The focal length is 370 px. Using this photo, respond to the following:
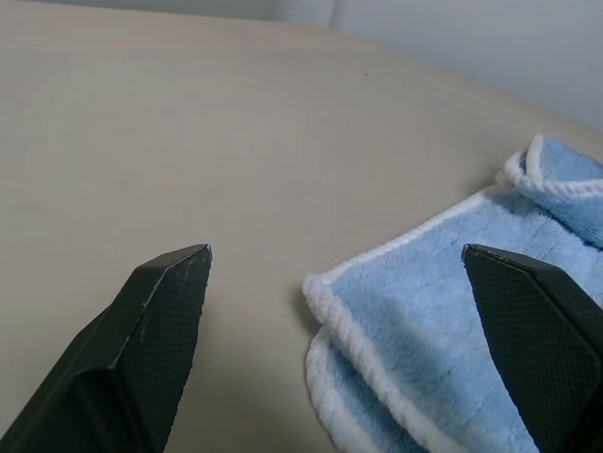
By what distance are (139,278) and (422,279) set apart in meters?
0.130

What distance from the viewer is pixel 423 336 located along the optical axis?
0.447ft

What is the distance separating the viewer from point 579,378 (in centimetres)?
6.0

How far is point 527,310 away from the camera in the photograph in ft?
0.243

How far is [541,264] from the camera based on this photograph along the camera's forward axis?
0.079 m

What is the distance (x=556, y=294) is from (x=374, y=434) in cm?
7.1

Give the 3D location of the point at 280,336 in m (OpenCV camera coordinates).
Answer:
(-0.008, 0.040, 0.136)

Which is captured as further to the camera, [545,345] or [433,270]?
[433,270]

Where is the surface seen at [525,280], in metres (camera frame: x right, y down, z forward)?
(0.046, 0.011, 0.075)

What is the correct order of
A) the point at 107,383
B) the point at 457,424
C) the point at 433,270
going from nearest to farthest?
the point at 107,383
the point at 457,424
the point at 433,270

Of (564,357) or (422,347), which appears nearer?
(564,357)

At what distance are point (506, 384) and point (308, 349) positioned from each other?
0.068 metres

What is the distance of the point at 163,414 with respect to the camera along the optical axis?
2.74 inches

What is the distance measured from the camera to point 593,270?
0.205 metres

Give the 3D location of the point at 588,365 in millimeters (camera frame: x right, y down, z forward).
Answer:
(46, 22, 59)

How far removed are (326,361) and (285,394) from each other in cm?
1.8

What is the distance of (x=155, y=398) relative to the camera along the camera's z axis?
67mm

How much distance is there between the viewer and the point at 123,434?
2.39 inches

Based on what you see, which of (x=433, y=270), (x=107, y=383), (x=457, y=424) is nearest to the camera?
(x=107, y=383)

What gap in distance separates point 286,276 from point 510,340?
0.097 meters

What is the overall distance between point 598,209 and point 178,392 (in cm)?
25.6

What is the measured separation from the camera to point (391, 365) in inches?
4.97

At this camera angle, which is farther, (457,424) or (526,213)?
(526,213)
